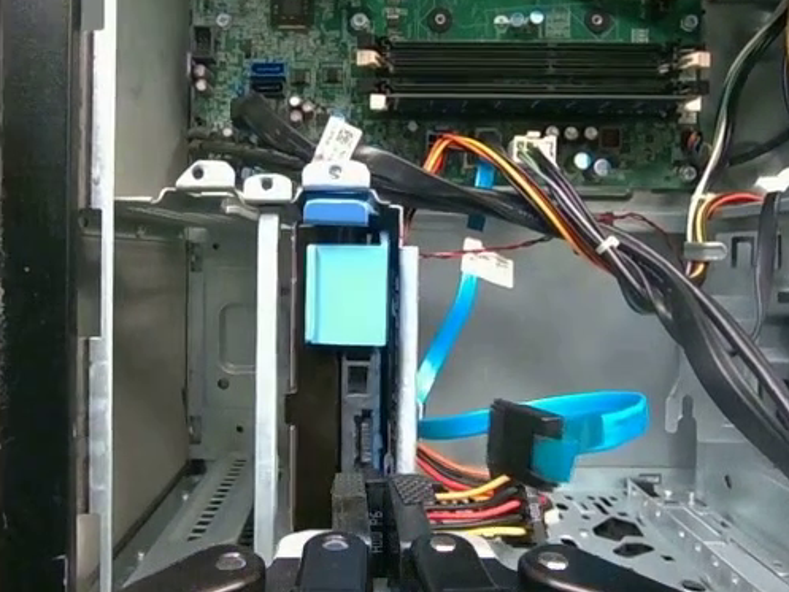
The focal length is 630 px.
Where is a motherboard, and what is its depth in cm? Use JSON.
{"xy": [413, 5], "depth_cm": 30.3}
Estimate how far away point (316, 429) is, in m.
0.169
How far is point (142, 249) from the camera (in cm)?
25.2
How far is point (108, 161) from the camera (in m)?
0.156
